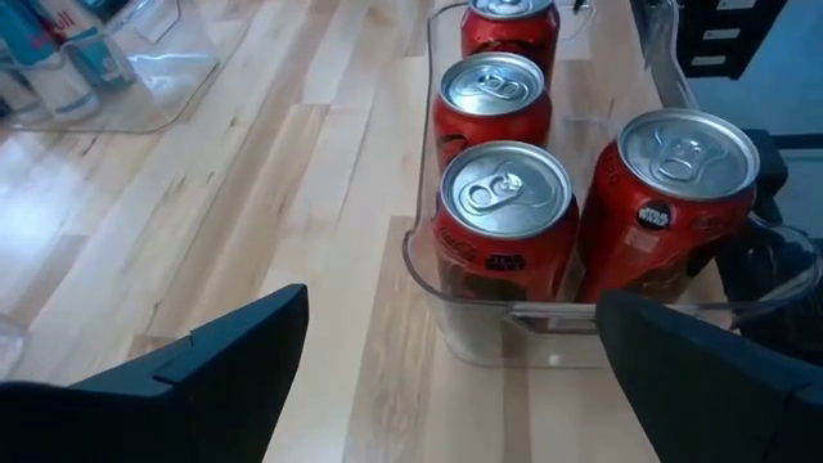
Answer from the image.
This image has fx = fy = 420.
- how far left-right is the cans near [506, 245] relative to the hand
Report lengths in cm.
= right: 2.6
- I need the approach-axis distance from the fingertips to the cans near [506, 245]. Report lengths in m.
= 0.058
